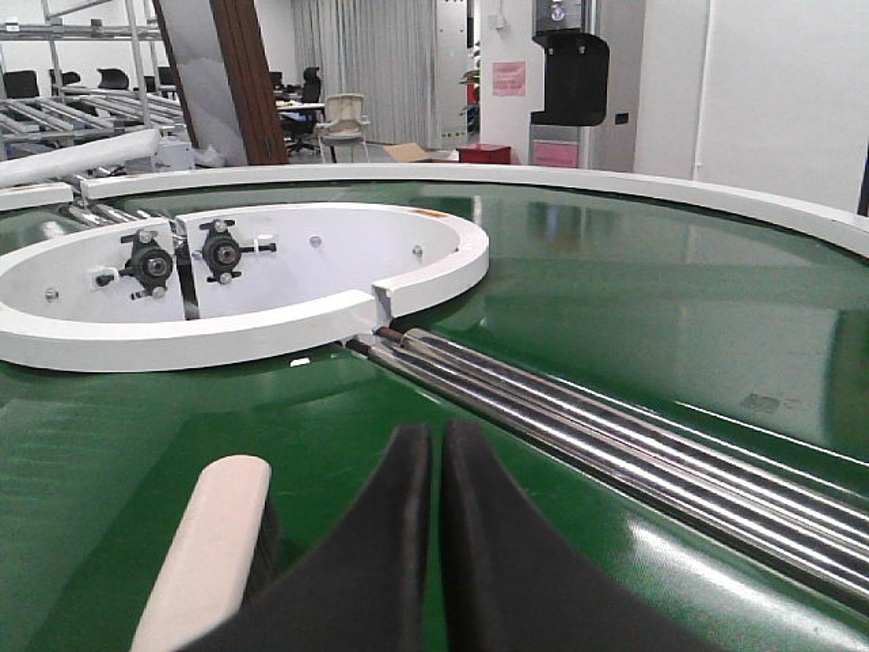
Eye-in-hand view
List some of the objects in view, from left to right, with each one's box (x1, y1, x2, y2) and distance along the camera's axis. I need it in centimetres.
black metal valve: [95, 230, 174, 299], 101.1 cm
black metal valve: [200, 220, 277, 285], 108.9 cm
metal rod: [368, 342, 869, 613], 37.5 cm

